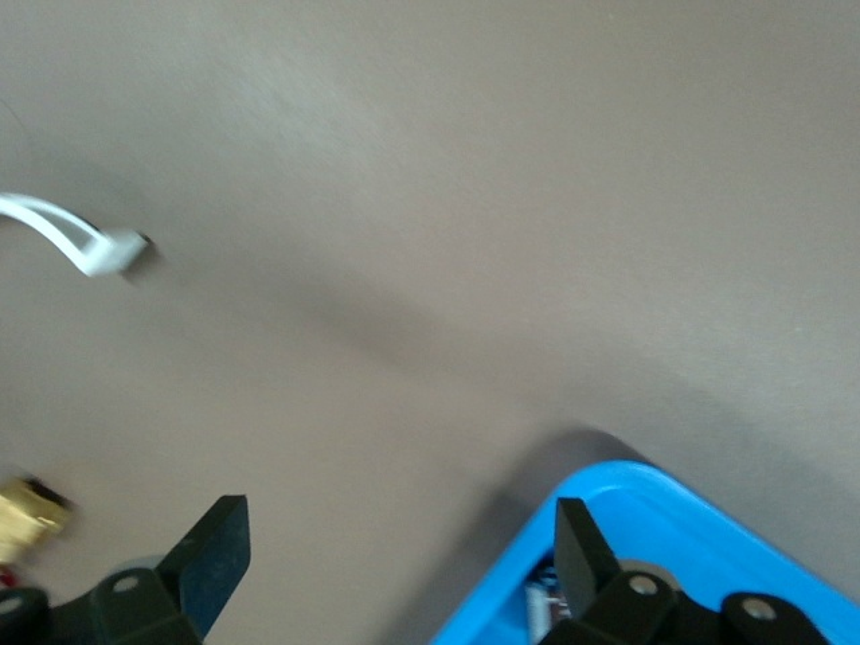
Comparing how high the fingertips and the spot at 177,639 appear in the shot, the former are higher.
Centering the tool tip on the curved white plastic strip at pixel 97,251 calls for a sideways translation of 15.7 cm left.
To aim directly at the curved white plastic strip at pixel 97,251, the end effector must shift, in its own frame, up.
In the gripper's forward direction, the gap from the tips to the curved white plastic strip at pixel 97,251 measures 10.0 cm.
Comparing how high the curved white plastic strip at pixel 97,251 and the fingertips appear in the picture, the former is higher.
